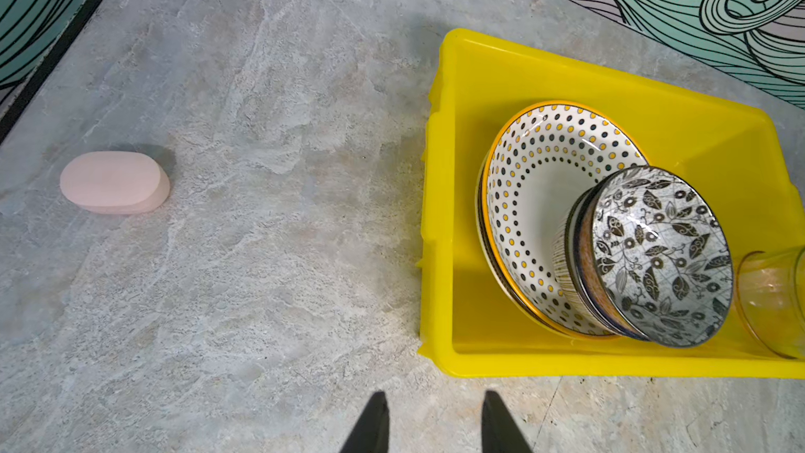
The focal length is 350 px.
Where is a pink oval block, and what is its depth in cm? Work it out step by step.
Position in the image: (111, 182)
Opposite edges: (114, 151), (114, 213)
Size in the image = 213 − 151 = 62 px
Real size ≈ 4.3 cm
Depth = focal length × real size ÷ size in the image = 350 × 4.3 ÷ 62 = 24.3 cm
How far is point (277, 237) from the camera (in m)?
0.296
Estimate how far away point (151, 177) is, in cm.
25.9
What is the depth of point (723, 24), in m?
0.512
